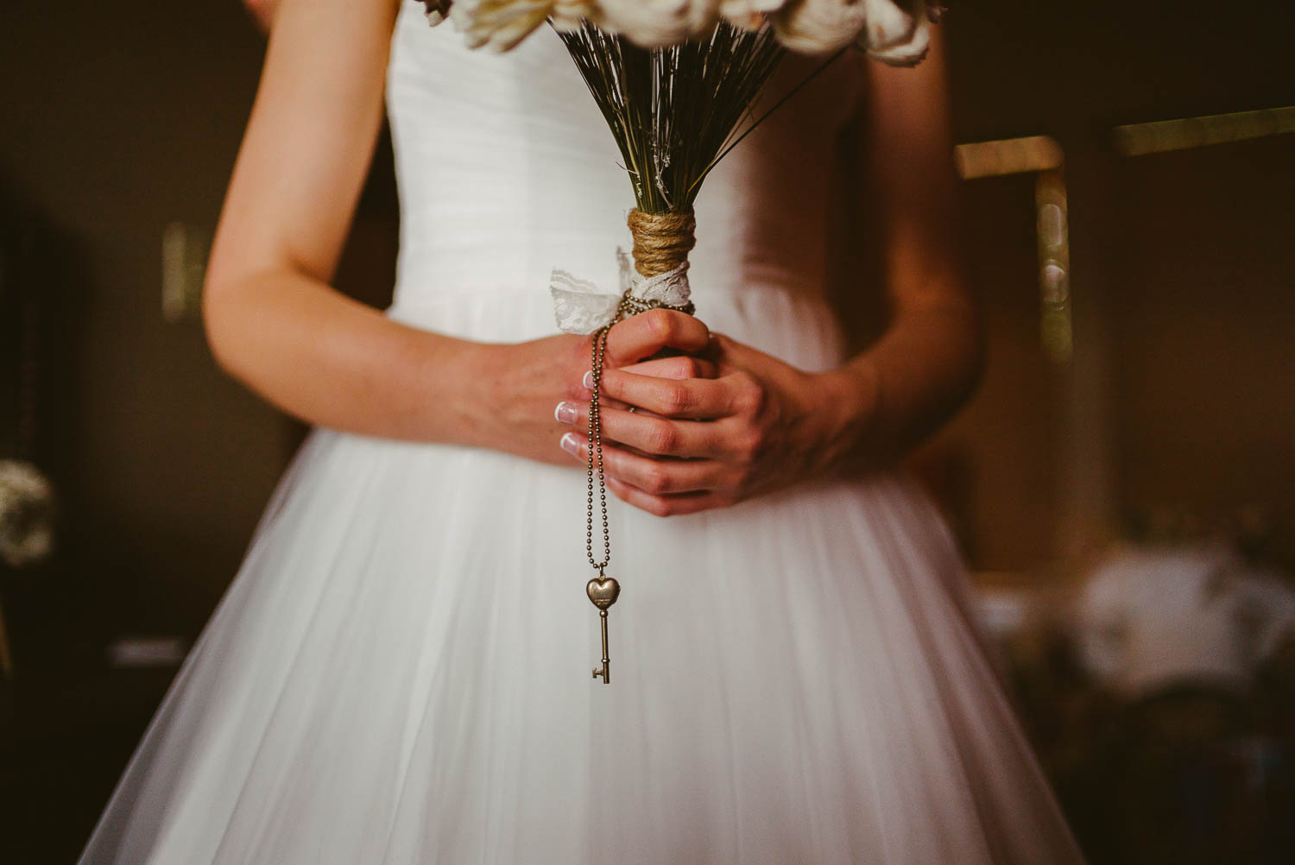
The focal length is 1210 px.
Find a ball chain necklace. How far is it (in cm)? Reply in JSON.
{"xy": [603, 583], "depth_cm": 62.9}
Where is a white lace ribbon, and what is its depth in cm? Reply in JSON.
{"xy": [603, 303], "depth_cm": 64.9}
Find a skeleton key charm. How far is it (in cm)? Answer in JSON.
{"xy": [603, 601], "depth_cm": 62.6}
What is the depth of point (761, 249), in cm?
82.7
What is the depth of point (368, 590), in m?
0.718
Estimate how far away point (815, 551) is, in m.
0.743
